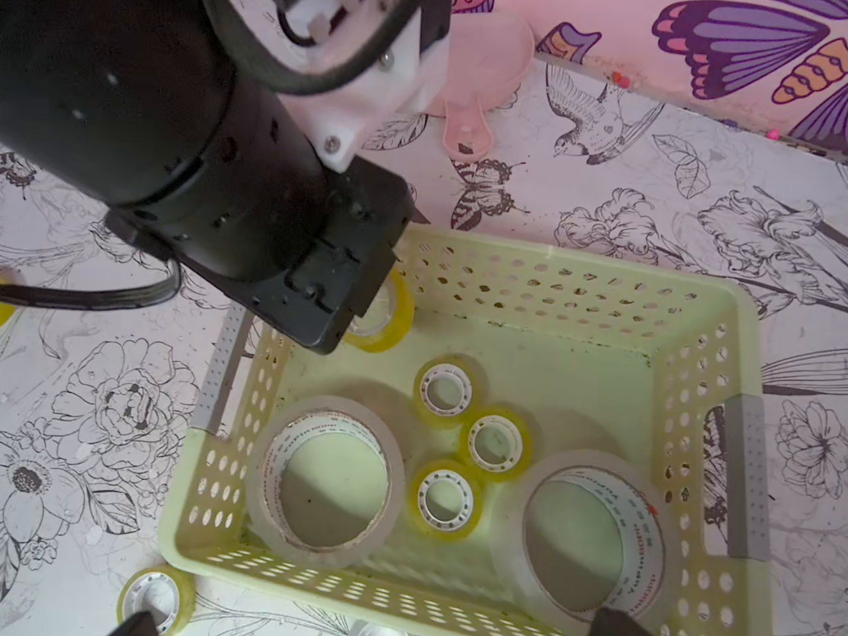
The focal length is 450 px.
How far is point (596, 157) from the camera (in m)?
0.396
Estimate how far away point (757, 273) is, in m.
0.356
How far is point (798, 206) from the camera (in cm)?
37.3
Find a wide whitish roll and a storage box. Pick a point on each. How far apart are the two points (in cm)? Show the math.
Wide whitish roll: at (326, 477), depth: about 31.7 cm
Storage box: at (532, 279), depth: about 30.1 cm
Difference in the image plane: about 18.8 cm
Depth difference = 31.7 - 30.1 = 1.6 cm
Total distance = sqrt(difference in the image plane^2 + depth difference^2) = sqrt(18.8^2 + 1.6^2) = 18.9 cm
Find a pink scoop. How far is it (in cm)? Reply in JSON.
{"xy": [482, 68], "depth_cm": 42.0}
